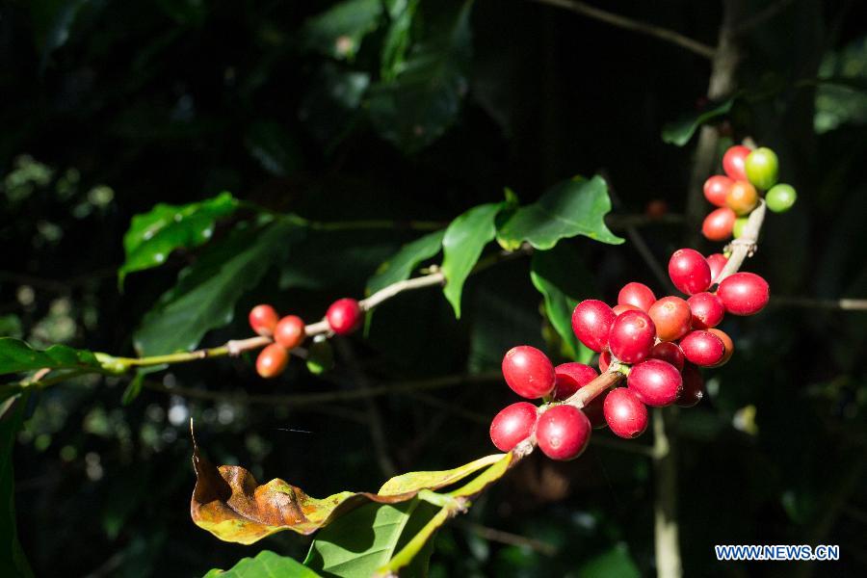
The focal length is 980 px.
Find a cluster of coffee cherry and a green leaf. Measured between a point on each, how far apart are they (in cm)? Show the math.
Cluster of coffee cherry: pixel (629, 353), depth ≈ 25.3 cm
Green leaf: pixel (210, 289), depth ≈ 43.9 cm
Difference in the image plane ≈ 15.2 cm
Depth difference = 43.9 − 25.3 = 18.6 cm
Distance = √(difference in the image plane² + depth difference²) = √(15.2² + 18.6²) = 24.0 cm
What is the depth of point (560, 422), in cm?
23.6
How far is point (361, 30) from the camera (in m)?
0.526
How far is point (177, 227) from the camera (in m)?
0.425
